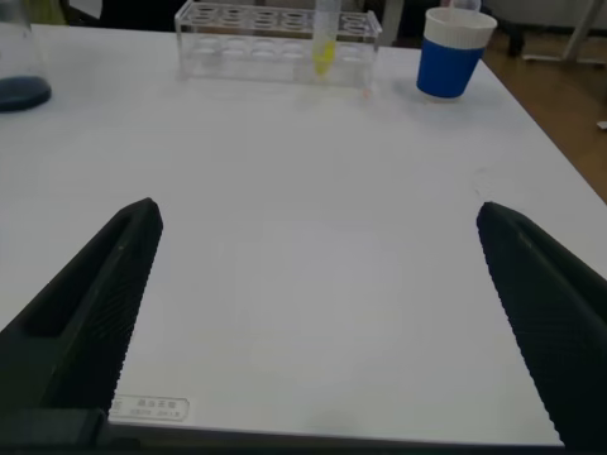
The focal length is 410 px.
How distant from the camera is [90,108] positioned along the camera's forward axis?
43.9 cm

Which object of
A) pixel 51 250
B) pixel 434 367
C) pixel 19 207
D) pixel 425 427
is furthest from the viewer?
pixel 19 207

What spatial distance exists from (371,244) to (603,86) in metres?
2.926

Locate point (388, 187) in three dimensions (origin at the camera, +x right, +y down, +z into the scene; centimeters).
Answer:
(7.6, -3.6, 37.2)

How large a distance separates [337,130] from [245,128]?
96 mm

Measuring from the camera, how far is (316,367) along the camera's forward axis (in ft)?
0.785

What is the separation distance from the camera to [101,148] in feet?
1.260

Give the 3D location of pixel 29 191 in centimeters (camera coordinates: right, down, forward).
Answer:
(-22.8, -3.0, 33.1)

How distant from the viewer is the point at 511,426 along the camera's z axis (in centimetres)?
22.4

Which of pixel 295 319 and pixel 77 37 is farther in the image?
pixel 77 37

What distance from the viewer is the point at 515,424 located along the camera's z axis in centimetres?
22.5

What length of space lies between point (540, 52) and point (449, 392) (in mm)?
3367

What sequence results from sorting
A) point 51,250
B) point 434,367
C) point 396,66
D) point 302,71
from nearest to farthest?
point 434,367 → point 51,250 → point 302,71 → point 396,66

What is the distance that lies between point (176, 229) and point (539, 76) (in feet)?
9.364

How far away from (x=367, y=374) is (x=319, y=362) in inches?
1.13

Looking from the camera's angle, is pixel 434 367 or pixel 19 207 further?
pixel 19 207

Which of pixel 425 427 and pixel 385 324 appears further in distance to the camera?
pixel 385 324

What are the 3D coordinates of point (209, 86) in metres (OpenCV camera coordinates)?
(-0.115, -0.172, 0.498)

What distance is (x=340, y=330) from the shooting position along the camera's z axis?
259mm

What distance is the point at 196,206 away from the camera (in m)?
0.335

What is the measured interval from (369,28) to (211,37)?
0.204 m

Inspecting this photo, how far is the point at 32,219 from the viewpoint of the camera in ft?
1.011

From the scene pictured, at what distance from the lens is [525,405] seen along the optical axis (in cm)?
23.3
